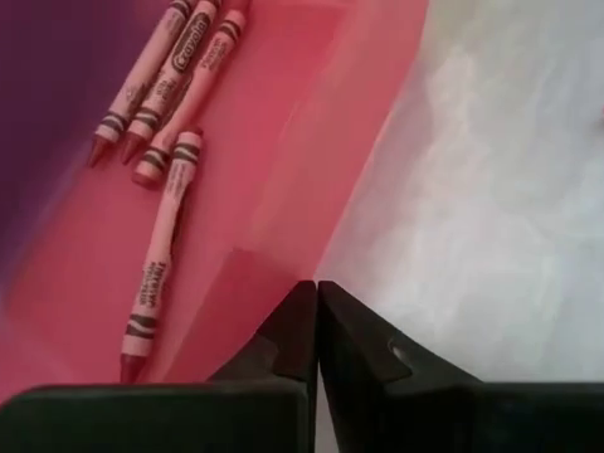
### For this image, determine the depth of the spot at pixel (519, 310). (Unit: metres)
The spot at pixel (519, 310) appears at a camera distance of 0.113 metres.

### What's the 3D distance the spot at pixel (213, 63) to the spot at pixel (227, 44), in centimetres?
A straight line from the spot at pixel (213, 63) to the spot at pixel (227, 44) would be 1.0 centimetres long.

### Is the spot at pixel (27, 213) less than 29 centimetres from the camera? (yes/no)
yes

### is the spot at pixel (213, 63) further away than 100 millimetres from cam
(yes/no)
yes

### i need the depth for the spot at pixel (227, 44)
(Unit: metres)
The estimated depth of the spot at pixel (227, 44) from the camera is 0.169 metres.

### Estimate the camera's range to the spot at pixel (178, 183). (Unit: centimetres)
The spot at pixel (178, 183) lies at roughly 14.9 centimetres from the camera.

